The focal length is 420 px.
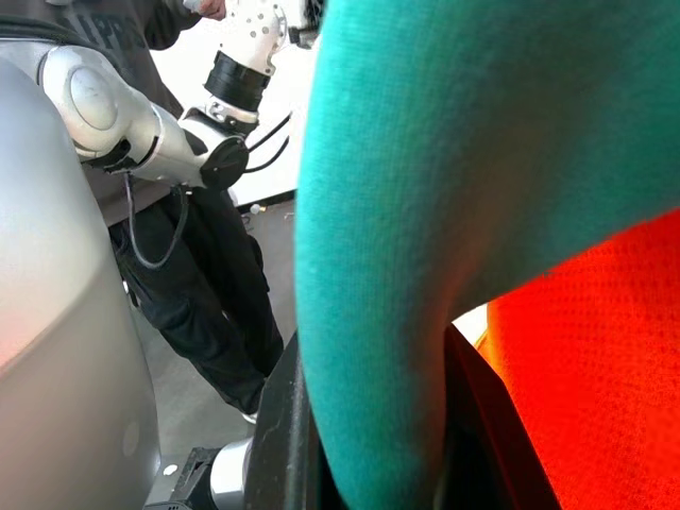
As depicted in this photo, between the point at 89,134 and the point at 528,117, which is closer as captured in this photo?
the point at 528,117

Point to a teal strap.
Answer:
(424, 214)

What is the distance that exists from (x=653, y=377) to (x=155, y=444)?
0.257 m

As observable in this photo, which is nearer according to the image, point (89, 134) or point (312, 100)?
point (312, 100)

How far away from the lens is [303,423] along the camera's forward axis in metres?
0.061

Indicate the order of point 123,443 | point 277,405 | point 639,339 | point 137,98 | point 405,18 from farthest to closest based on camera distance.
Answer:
point 137,98 > point 123,443 > point 639,339 > point 277,405 > point 405,18

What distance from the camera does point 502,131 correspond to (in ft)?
0.164

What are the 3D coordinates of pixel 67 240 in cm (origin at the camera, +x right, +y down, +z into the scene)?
(-12.8, -0.7, 19.9)

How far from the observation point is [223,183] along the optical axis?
42.6cm

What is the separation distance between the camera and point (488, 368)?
0.236ft

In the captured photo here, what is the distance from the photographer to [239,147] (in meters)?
0.409

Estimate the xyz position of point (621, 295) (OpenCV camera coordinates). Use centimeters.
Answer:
(6.4, 0.9, 9.2)

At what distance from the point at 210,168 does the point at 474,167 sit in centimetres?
37.8

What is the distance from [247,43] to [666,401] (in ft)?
1.259

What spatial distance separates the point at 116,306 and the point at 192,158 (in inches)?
7.52

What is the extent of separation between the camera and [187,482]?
348 mm

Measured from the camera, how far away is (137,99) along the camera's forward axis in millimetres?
316

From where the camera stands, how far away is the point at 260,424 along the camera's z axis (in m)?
0.064
